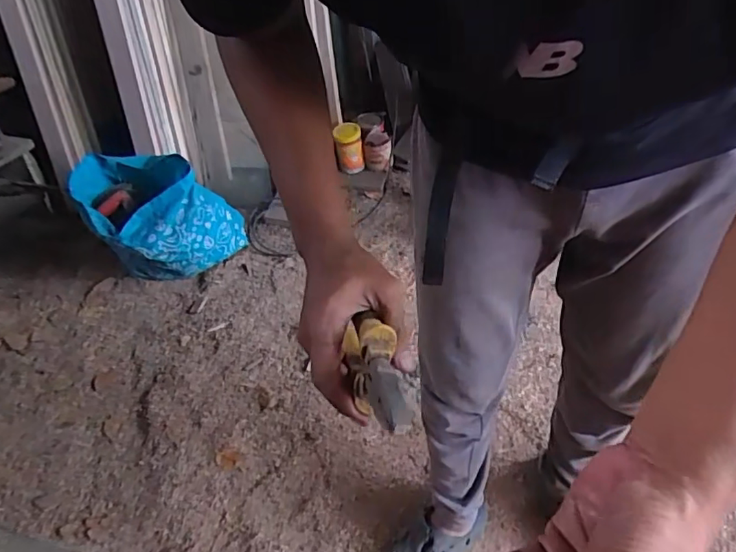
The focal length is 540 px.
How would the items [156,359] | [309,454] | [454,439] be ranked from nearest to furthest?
[454,439]
[309,454]
[156,359]

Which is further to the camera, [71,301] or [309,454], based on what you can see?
[71,301]

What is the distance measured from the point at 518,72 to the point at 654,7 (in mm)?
73

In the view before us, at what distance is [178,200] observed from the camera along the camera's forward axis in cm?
144.8

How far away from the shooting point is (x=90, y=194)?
1.510m

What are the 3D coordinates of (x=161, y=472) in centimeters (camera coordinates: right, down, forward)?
(-45.2, 42.8, 116.8)

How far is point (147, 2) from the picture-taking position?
1560 millimetres

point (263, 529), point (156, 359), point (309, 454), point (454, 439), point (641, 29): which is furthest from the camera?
point (156, 359)

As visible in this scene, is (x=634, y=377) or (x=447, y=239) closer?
(x=447, y=239)

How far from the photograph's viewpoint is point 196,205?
1494 mm

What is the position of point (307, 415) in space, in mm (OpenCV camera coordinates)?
(-142, 327, 1254)

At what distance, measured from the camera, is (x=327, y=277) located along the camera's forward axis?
1.379ft

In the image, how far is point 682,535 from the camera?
0.239 meters

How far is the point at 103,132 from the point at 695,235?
182.9cm

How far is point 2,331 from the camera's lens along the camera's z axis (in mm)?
1476

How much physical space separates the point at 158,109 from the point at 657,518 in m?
1.730

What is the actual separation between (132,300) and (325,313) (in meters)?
1.351

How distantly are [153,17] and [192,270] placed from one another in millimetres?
760

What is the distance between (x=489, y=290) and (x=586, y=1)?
0.446 metres

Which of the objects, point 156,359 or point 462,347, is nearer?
point 462,347

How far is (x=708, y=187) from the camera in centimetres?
52.6

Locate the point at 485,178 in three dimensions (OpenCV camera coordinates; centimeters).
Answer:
(12.3, -10.2, 55.9)

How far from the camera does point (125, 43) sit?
4.973ft
